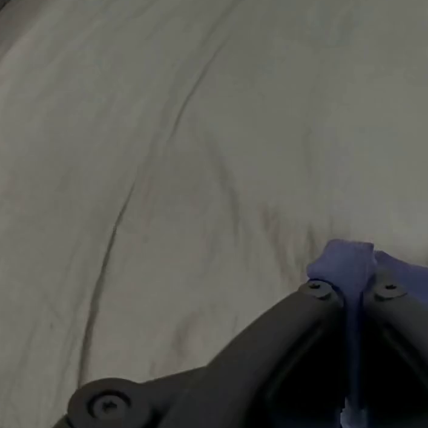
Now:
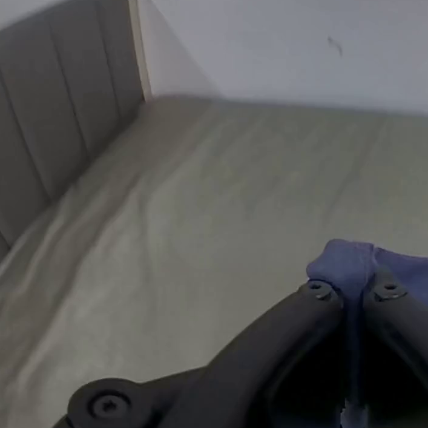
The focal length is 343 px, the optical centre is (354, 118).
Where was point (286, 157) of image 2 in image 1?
out of view
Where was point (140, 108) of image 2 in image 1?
out of view
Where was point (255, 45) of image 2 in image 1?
out of view
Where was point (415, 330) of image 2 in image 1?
on the gripper
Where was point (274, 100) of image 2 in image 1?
out of view
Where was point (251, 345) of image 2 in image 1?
on the gripper
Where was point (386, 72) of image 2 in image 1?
out of view
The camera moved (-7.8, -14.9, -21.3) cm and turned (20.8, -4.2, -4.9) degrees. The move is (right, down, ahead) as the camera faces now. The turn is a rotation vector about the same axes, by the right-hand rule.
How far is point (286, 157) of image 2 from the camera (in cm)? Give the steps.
Same point in image 1: out of view, so can't triangulate
Depth ≈ 74.0 cm
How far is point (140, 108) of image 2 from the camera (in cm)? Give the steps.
Same point in image 1: out of view, so can't triangulate
Depth ≈ 87.3 cm
